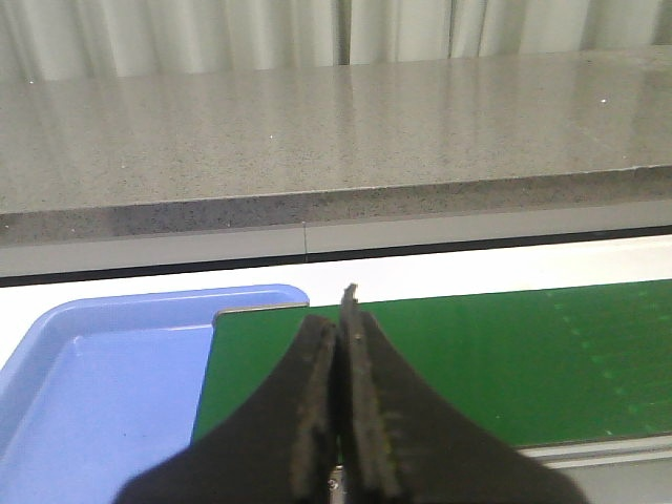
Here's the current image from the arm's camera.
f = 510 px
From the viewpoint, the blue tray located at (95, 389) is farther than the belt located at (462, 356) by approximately 0.079m.
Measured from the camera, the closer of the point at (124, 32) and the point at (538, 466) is the point at (538, 466).
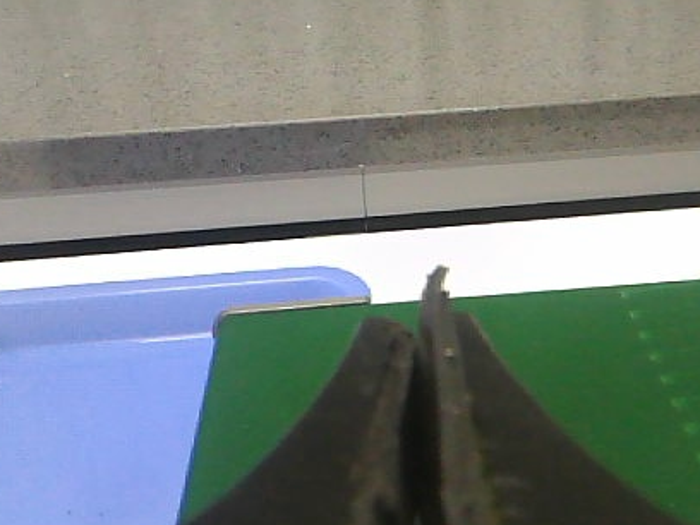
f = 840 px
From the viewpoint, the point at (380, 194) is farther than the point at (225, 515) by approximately 0.543m.
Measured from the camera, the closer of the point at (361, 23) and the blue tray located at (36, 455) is the blue tray located at (36, 455).
